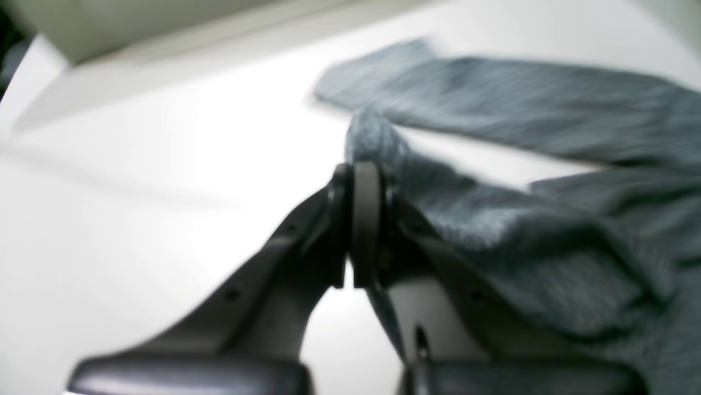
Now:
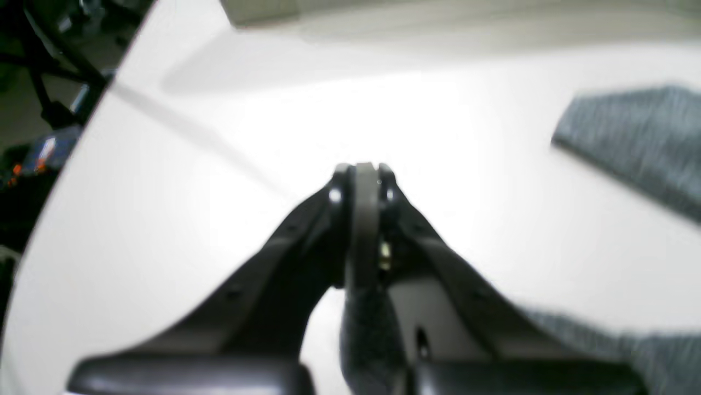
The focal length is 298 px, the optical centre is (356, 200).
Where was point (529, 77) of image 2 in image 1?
[302, 58]
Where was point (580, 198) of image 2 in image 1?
[326, 136]
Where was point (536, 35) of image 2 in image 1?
[311, 27]
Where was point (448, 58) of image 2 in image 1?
[245, 57]
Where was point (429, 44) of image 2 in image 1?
[231, 49]
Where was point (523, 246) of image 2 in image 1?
[284, 180]
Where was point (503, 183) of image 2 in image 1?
[275, 140]
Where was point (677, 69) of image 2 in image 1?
[402, 31]
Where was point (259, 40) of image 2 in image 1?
[91, 74]
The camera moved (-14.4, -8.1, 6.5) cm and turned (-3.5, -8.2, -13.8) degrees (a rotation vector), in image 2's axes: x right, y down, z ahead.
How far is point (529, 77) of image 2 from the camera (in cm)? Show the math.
Same point in image 1: (302, 58)
Lens distortion: small
Corrected for the turn = (302, 58) rotated by (3.5, 8.2, 13.8) degrees = (382, 32)
Shift in x = 382 - 529 = -147 px
Pixels from centre = 382 - 356 = 26 px
Depth = (focal length × move right - pixels from centre × move ahead) / shift = (298 × (-14.4) - 26 × 6.5) / (-147) = (-4291.2 - 169) / (-147) = -4460.2 / (-147) = 30.3 cm
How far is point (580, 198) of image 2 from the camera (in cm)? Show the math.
Same point in image 1: (326, 136)
Lens distortion: small
Corrected for the turn = (326, 136) rotated by (3.5, 8.2, 13.8) degrees = (387, 117)
Shift in x = 387 - 580 = -193 px
Pixels from centre = 387 - 356 = 31 px
Depth = (focal length × move right - pixels from centre × move ahead) / shift = (298 × (-14.4) - 31 × 6.5) / (-193) = (-4291.2 - 201.5) / (-193) = -4492.7 / (-193) = 23.3 cm
